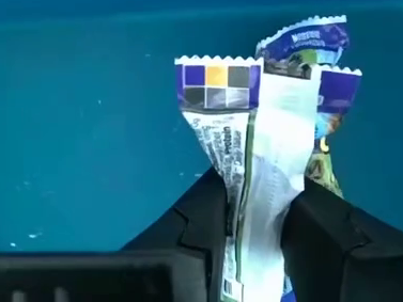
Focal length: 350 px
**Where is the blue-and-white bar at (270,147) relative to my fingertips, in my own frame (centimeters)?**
Right: 0.4 cm, up: 1.9 cm and back: 2.1 cm

